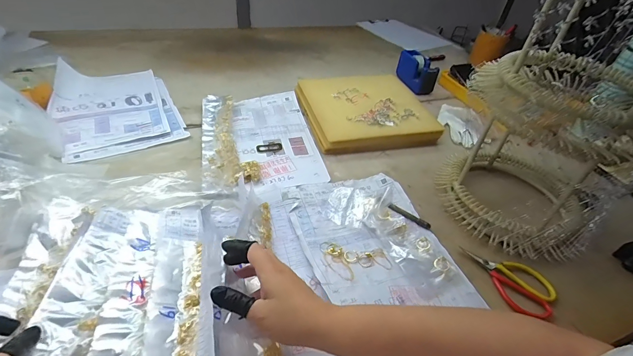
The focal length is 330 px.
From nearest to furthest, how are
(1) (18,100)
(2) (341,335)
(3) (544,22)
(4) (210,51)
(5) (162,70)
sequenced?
(2) (341,335), (3) (544,22), (1) (18,100), (5) (162,70), (4) (210,51)

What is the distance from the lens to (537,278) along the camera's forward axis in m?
0.46

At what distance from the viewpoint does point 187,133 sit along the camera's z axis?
639mm

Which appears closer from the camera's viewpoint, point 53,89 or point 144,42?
point 53,89

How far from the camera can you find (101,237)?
1.390 feet

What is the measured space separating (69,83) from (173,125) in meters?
0.28

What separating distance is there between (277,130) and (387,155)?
23.2 centimetres

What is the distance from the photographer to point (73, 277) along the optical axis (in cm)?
37.6

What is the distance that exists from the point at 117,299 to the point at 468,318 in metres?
0.37

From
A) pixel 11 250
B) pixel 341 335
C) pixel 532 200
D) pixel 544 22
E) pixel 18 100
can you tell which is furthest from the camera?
pixel 532 200

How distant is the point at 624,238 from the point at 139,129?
34.83 inches

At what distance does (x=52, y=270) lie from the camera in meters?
0.38

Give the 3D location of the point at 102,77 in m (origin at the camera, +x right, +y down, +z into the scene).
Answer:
(-0.504, -0.237, 0.768)

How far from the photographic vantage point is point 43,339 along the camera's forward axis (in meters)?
0.33

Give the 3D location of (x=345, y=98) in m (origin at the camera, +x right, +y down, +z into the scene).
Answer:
(0.065, -0.178, 0.730)

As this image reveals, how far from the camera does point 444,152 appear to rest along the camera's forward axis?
658 mm

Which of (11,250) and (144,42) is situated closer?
(11,250)

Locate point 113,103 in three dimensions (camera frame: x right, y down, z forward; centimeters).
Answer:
(-43.4, -15.9, 69.7)

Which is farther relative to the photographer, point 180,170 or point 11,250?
point 180,170

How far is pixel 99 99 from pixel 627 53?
1073 millimetres

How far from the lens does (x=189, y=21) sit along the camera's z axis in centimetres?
183.3

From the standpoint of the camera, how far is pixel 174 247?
0.42m

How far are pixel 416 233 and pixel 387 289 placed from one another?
0.11 m
